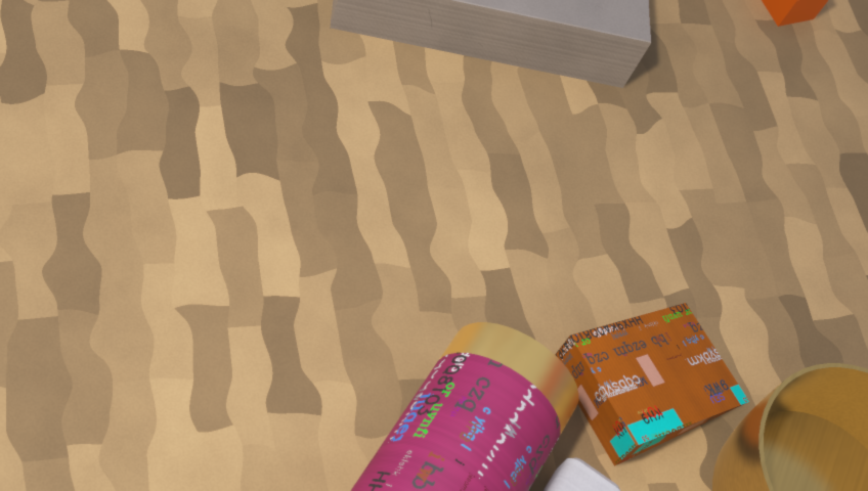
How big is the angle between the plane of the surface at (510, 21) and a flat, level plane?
90 deg
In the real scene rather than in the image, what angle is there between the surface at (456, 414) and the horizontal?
23 deg
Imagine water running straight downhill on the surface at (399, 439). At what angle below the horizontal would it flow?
57 deg
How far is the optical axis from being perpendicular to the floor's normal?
56 deg
